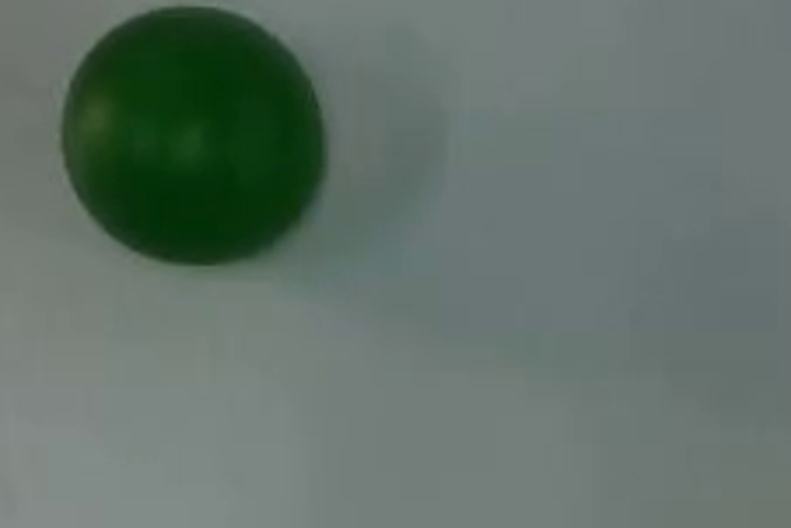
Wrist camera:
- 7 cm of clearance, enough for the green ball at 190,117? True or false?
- true
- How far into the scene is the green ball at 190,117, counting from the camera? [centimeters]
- 35.6 cm
